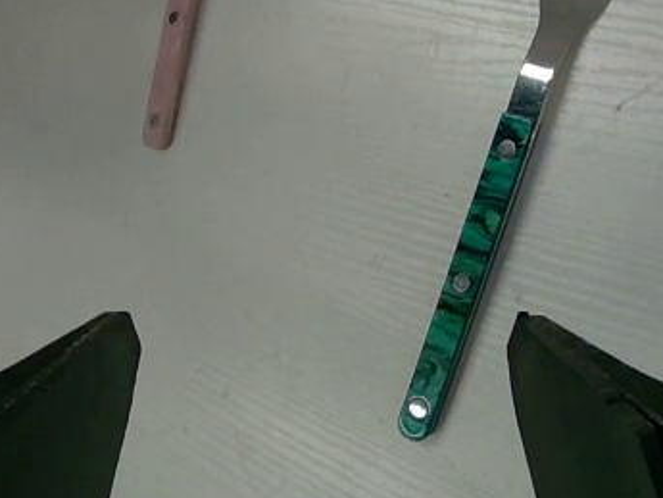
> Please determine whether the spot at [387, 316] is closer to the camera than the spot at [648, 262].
no
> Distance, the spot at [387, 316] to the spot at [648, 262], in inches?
3.6 in
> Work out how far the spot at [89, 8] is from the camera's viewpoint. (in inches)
14.5 in
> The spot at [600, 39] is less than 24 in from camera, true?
yes
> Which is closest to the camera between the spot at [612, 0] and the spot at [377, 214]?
the spot at [612, 0]
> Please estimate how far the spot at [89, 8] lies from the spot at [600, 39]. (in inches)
9.7 in
